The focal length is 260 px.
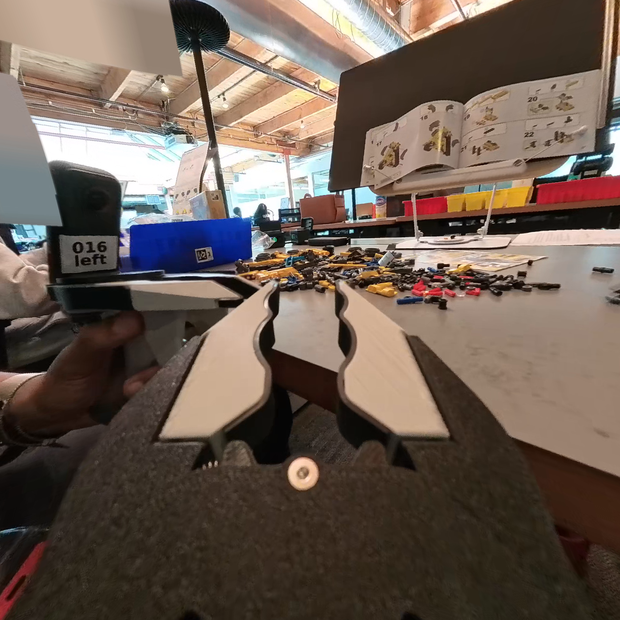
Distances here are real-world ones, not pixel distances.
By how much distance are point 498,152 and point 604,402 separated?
0.49m

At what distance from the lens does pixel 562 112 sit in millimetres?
414

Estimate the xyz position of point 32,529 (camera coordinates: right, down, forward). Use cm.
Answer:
(-18.9, 15.0, 17.7)

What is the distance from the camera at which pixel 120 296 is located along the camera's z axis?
5.91 inches

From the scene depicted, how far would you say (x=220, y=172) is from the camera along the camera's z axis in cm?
172.6

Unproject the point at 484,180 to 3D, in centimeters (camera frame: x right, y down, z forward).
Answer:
(30.9, -23.0, 46.1)

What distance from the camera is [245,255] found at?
2.193 feet

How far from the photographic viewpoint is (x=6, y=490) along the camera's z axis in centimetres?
21.2

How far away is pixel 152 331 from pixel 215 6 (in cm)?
328.3

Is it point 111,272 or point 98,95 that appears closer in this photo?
point 111,272

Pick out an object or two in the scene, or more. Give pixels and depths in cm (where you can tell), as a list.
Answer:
- white stand [420, 244]
- open instruction booklet [470, 134]: 46.7 cm

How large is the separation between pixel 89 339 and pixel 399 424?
19.8cm

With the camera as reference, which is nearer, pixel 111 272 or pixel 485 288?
pixel 111 272

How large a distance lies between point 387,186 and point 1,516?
2.180 feet

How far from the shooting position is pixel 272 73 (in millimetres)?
4017

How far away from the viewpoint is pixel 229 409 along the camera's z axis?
0.07 m

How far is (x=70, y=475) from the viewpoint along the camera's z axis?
221 millimetres

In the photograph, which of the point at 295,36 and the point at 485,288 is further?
the point at 295,36
